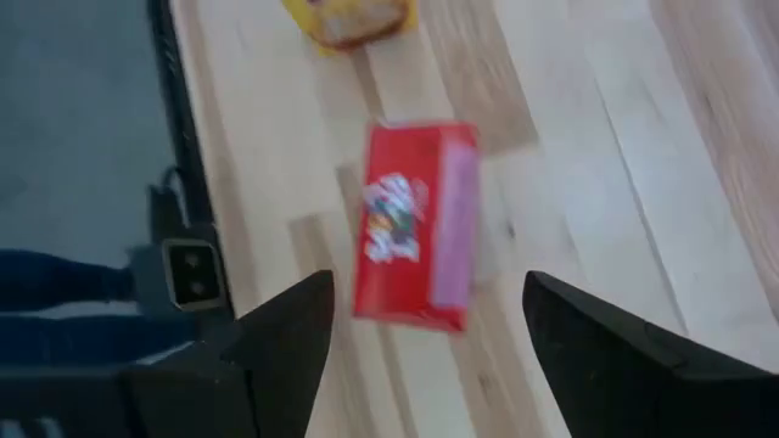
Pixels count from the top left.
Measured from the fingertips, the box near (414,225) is 2.9 cm away.
